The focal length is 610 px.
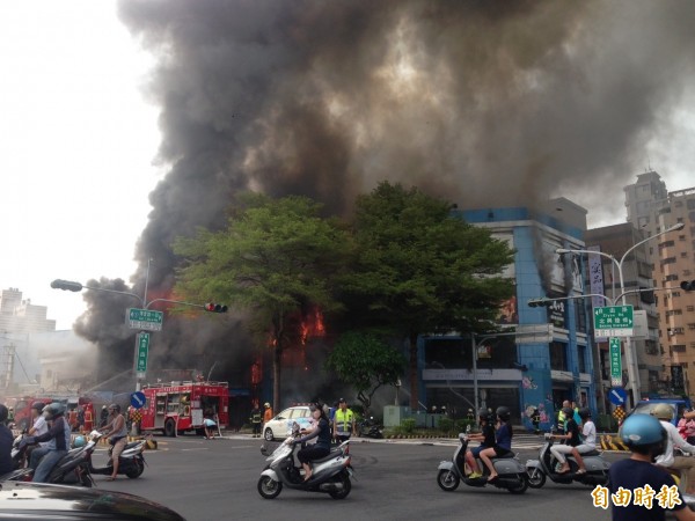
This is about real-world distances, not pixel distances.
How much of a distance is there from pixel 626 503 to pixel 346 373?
3250cm

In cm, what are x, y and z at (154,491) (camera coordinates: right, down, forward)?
(-353, 423, 1109)

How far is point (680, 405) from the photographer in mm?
24750

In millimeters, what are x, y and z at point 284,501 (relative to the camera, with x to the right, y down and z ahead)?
(-1034, 3956, 9930)

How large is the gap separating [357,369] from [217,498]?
25.2 meters

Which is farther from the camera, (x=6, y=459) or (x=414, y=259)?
(x=414, y=259)

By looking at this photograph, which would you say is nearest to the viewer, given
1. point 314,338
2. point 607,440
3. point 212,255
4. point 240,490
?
point 240,490

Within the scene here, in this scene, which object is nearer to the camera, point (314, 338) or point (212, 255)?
point (212, 255)

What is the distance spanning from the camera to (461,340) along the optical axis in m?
44.6

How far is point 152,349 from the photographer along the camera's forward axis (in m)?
46.8

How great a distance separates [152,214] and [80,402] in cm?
1822

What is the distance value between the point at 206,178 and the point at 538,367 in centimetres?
2847

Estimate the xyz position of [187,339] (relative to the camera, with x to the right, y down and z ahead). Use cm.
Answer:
(-1215, 601, 4591)

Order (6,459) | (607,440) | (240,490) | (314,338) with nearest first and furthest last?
(6,459) < (240,490) < (607,440) < (314,338)

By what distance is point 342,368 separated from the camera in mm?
35438

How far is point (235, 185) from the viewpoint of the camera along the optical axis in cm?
4788

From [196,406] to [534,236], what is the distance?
2699 cm

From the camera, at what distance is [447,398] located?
44.1 m

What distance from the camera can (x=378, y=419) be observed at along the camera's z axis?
35.2 metres

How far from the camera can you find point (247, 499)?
10.1m

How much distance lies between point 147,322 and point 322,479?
17.0m

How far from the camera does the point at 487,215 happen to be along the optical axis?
45531 millimetres

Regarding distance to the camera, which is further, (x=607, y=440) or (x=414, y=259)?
(x=414, y=259)
